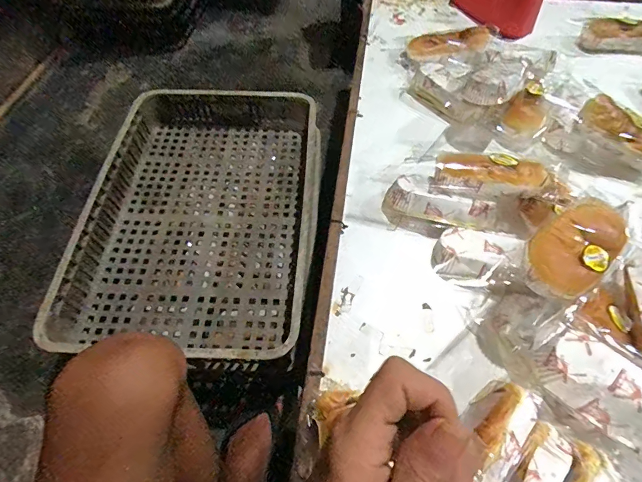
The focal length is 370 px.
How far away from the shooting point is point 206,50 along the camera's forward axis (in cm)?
114.2

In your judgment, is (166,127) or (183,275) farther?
(166,127)

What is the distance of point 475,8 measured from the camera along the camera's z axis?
838mm

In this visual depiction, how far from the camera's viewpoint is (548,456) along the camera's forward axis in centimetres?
34.3

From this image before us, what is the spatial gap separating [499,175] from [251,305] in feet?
1.518

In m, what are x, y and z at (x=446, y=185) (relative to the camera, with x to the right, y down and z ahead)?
(0.171, -0.076, 0.509)

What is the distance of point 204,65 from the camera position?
44.52 inches

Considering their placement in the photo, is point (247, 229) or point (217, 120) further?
point (217, 120)

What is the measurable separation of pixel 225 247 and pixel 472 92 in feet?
1.701

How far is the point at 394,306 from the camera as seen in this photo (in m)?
0.484

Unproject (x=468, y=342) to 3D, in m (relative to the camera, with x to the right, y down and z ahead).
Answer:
(0.180, 0.125, 0.456)

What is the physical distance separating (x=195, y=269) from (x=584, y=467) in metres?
0.643

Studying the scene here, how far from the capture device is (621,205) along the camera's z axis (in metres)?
0.513

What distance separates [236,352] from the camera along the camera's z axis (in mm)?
555

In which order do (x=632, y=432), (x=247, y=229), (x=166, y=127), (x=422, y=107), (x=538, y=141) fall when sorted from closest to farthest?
(x=632, y=432)
(x=538, y=141)
(x=422, y=107)
(x=247, y=229)
(x=166, y=127)

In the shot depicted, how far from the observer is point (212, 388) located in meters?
0.622

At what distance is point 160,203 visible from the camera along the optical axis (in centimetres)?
80.7

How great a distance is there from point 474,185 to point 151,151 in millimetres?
722

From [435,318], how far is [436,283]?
0.049 metres

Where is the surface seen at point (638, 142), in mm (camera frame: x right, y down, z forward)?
(471, -146, 553)

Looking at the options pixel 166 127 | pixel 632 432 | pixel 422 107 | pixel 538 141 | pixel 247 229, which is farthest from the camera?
pixel 166 127

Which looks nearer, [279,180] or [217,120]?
[279,180]

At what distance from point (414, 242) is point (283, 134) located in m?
0.504
